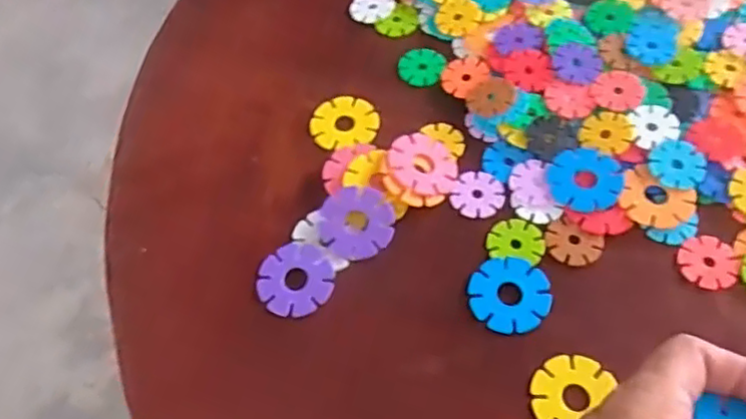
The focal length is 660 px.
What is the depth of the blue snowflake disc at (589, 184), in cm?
39.3
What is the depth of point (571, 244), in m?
0.371
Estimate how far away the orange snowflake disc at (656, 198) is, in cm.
38.4
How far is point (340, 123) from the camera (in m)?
0.431
